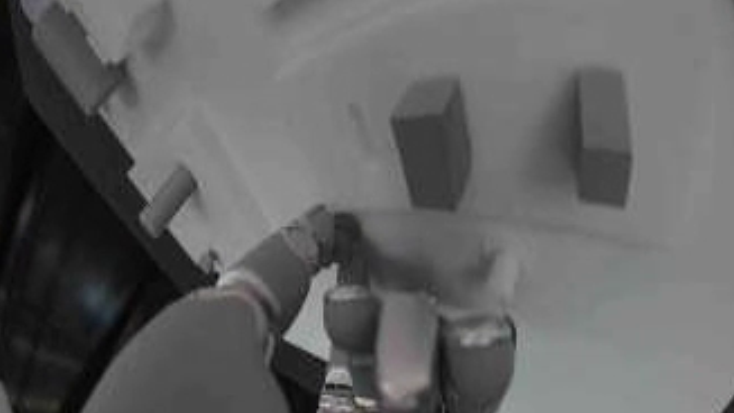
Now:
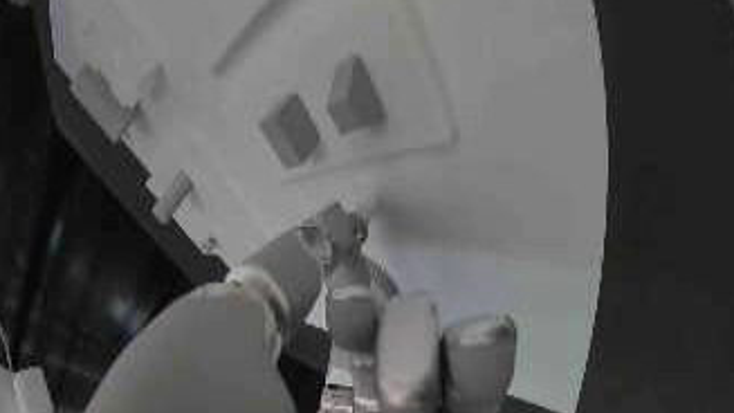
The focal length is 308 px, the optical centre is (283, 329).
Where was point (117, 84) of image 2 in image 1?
[97, 28]
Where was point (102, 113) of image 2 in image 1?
[72, 73]
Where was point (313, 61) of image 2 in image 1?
[513, 47]
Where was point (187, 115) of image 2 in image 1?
[200, 85]
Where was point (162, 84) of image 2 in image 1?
[168, 33]
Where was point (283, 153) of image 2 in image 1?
[423, 191]
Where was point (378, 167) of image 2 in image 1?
[531, 236]
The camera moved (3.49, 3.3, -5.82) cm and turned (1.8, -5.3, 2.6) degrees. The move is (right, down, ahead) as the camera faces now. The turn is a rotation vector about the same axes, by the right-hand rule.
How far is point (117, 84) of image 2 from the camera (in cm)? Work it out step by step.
Same point in image 1: (97, 28)
Lens distortion: too large to triangulate
Depth by eye ≈ 17.4 cm
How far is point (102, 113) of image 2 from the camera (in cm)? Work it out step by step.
Same point in image 1: (72, 73)
Lens distortion: too large to triangulate
Depth by eye ≈ 19.8 cm
